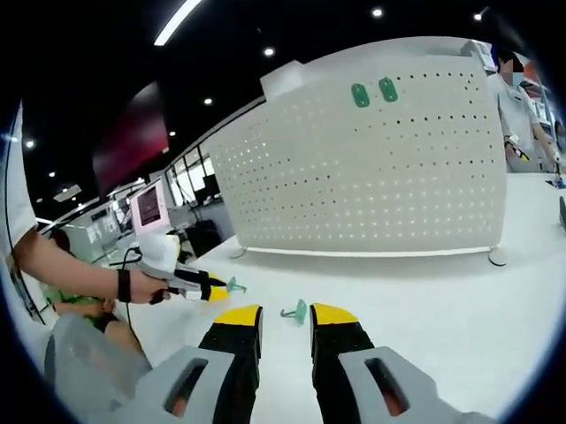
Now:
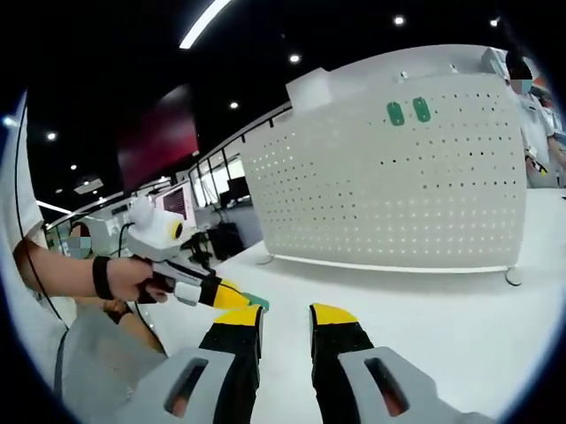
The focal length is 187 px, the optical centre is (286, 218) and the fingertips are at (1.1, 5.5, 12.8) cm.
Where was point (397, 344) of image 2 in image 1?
[384, 335]
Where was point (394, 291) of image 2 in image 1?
[371, 276]
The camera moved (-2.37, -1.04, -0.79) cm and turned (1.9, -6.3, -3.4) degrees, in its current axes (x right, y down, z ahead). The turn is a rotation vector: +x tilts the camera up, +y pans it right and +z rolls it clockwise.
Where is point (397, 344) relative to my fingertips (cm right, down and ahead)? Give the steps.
Match in image 1: (384, 335)
Lens distortion: too large to triangulate
Estimated depth ≈ 18.1 cm
Right of the camera ≈ 15.5 cm
Down from the camera ≈ 17.6 cm
Offset = (right, down, depth) - fingertips = (15.5, 17.6, 18.1) - (1.1, 5.5, 12.8) = (14.4, 12.1, 5.3) cm
Between the fingers? no
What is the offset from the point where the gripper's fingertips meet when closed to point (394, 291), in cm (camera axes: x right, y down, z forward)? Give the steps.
Match in image 1: (371, 276)
Lens distortion: too large to triangulate
Estimated depth ≈ 29.3 cm
Right of the camera ≈ 20.7 cm
Down from the camera ≈ 13.8 cm
Offset = (right, down, depth) - fingertips = (20.7, 13.8, 29.3) - (1.1, 5.5, 12.8) = (19.6, 8.3, 16.5) cm
Between the fingers? no
